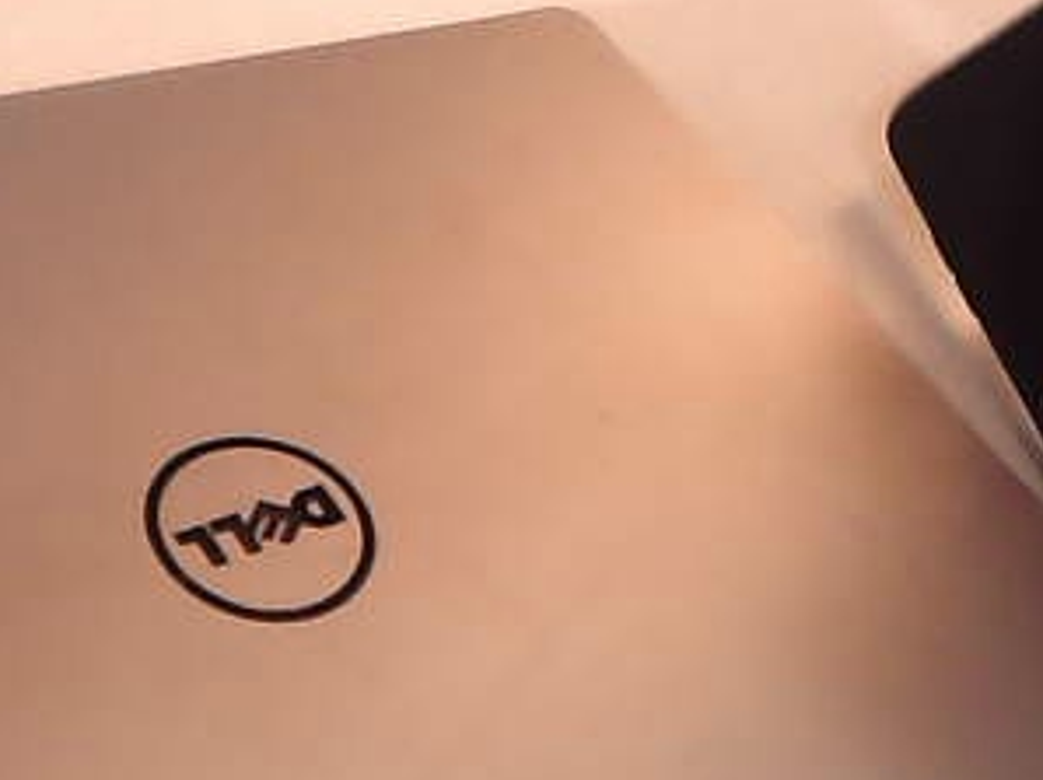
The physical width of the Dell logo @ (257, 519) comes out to 4 cm.
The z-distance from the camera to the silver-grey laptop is 28 cm.
